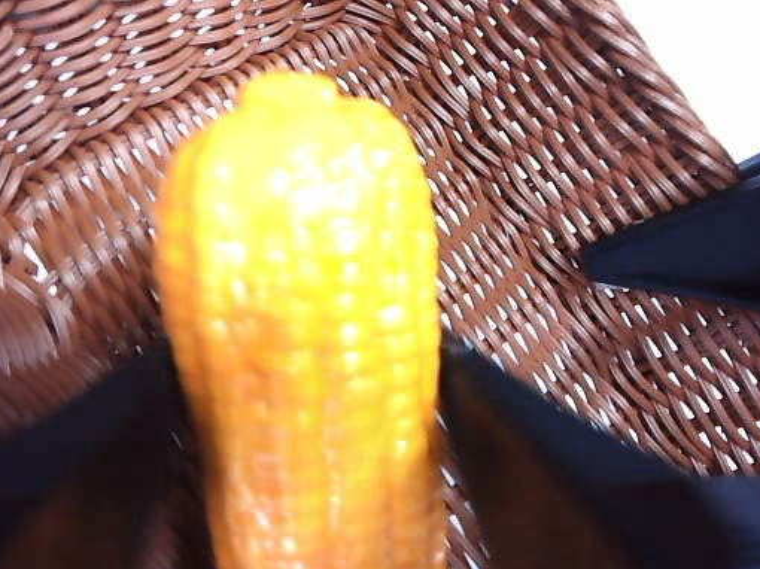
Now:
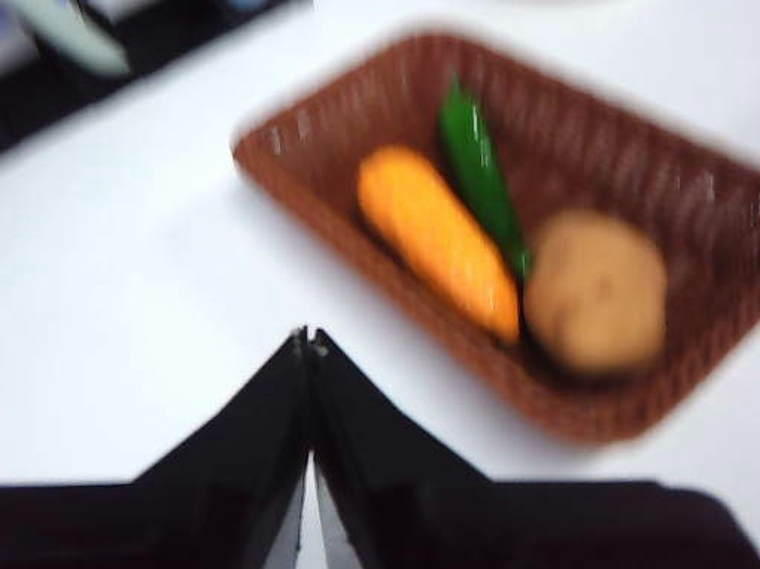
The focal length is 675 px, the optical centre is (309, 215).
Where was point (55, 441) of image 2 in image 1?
out of view
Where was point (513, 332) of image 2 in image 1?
out of view
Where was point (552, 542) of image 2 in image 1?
on the gripper
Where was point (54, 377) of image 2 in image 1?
out of view
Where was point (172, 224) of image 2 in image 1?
out of view
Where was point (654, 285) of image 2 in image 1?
out of view
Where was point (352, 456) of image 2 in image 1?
on the gripper
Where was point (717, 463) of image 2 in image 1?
out of view
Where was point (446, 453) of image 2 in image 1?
on the gripper
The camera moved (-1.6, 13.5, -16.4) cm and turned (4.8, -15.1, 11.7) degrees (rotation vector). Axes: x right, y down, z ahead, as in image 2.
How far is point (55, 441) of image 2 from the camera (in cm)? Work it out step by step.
Same point in image 1: out of view, so can't triangulate
Depth by eye ≈ 38.6 cm
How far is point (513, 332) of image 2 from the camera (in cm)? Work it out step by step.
Same point in image 1: out of view, so can't triangulate
Depth by eye ≈ 34.2 cm
